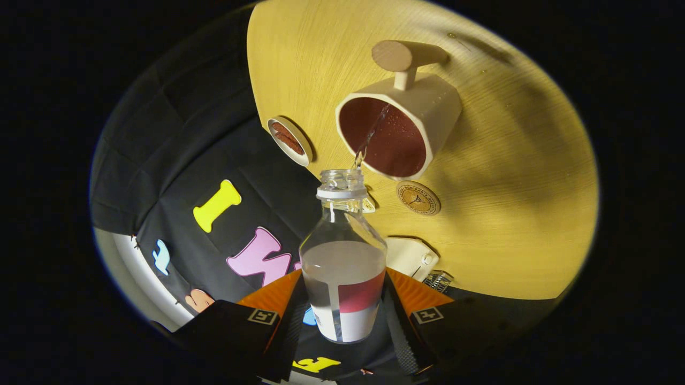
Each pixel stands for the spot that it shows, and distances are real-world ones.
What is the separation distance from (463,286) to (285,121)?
0.91 meters

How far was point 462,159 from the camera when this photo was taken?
20.4 cm

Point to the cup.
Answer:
(398, 131)

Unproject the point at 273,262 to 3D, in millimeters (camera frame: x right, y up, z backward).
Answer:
(-306, -300, -636)

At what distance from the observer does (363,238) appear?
0.10 meters

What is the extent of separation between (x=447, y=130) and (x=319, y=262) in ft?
0.52

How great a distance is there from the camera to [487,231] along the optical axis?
0.834 ft

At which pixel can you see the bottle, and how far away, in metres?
(343,267), 0.094 metres

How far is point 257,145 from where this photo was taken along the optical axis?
75.5 cm

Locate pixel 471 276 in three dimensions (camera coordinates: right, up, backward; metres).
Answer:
(0.400, -0.282, -0.404)

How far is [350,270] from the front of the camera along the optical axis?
0.309 feet

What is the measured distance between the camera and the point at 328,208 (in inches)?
4.16

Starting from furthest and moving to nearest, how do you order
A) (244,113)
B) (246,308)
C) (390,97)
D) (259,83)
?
(244,113)
(259,83)
(390,97)
(246,308)

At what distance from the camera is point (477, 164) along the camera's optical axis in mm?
190

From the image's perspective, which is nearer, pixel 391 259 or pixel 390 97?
pixel 390 97

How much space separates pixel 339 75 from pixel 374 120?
0.14 meters

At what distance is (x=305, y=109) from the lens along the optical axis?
1.156ft

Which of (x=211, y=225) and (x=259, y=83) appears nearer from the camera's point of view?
(x=259, y=83)

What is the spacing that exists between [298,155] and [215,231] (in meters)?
0.56
